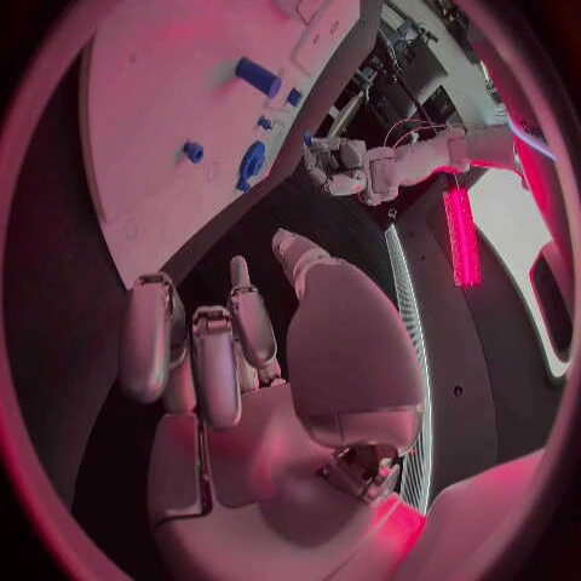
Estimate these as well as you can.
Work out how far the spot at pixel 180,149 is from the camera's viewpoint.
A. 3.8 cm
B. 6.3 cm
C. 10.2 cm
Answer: C
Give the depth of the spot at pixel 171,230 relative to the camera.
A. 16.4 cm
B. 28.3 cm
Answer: A
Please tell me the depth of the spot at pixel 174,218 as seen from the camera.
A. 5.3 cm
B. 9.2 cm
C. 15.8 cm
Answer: C
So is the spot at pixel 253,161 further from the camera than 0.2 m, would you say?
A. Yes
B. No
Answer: A
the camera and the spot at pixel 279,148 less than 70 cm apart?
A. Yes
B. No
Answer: A
